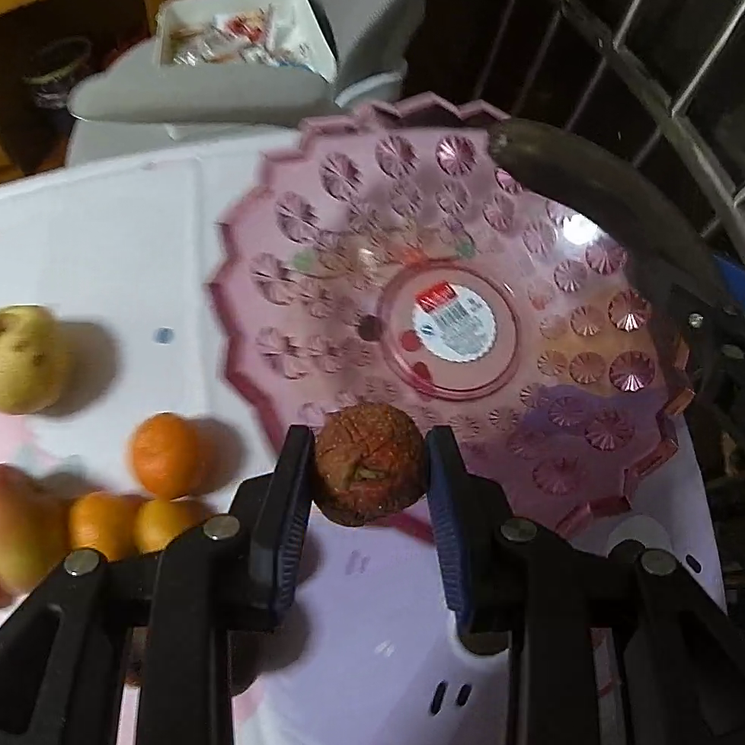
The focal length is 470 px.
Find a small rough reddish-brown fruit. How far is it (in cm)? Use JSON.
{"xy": [369, 471], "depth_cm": 10.4}
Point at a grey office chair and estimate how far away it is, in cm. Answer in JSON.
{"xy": [228, 89], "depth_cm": 36.0}
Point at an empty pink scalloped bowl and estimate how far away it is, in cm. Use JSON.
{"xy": [335, 264], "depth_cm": 29.2}
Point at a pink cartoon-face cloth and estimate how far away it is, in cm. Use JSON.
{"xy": [76, 234], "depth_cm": 30.1}
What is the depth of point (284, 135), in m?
0.361
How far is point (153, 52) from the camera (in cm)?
69.9
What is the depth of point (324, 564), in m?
0.232
